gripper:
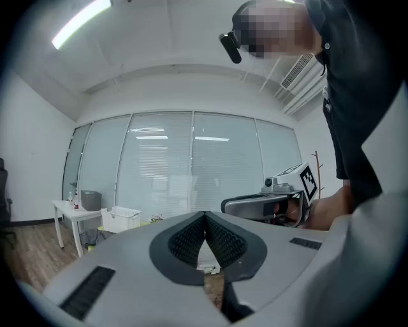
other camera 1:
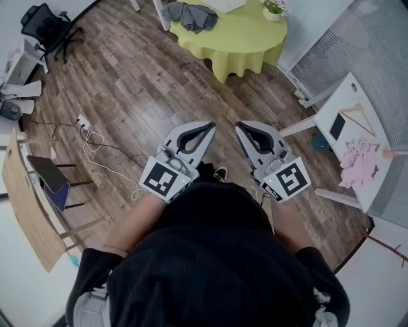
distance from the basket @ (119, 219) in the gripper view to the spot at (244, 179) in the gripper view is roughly 144.4 cm
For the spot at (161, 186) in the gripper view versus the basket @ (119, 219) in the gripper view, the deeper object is the spot at (161, 186) in the gripper view.
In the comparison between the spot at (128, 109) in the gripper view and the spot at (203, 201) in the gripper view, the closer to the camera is the spot at (203, 201) in the gripper view.
